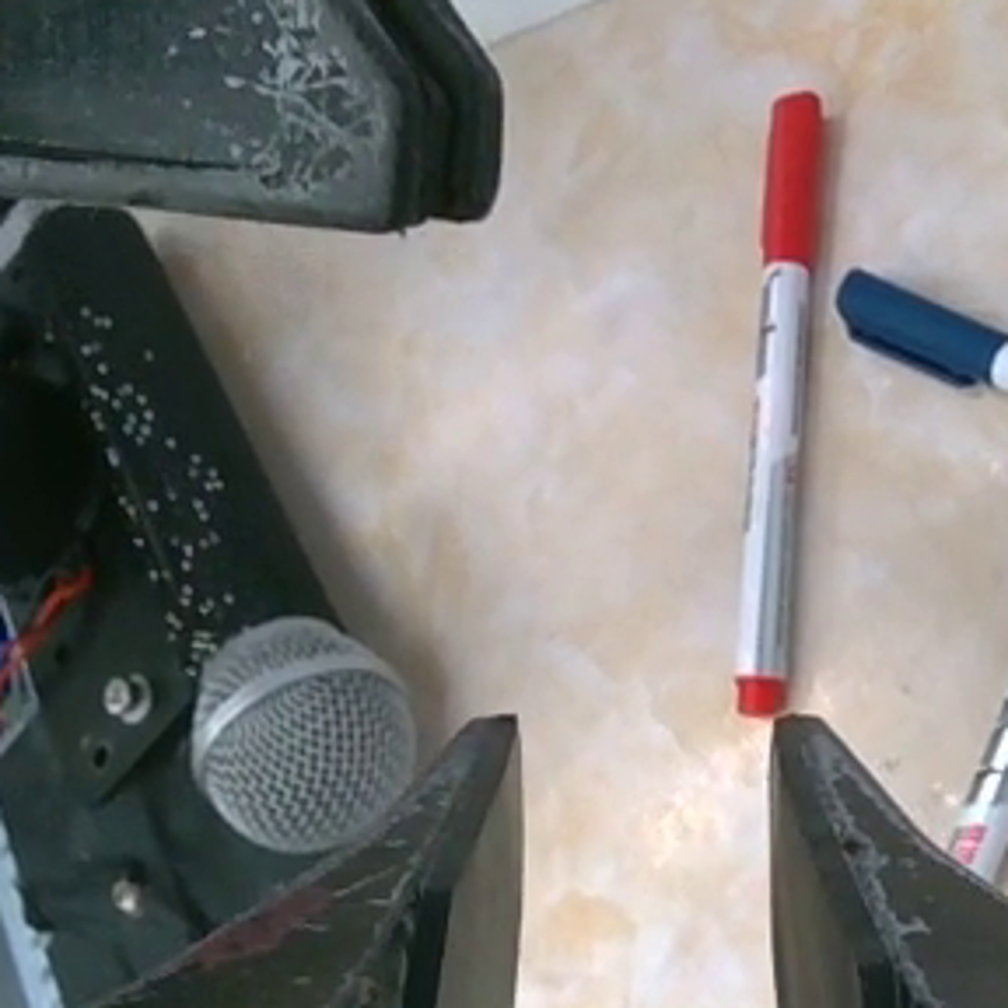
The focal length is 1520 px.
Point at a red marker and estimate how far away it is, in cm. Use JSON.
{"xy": [796, 117], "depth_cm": 34.2}
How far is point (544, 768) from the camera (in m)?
0.349
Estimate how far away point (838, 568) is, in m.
0.320
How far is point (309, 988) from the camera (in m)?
0.078
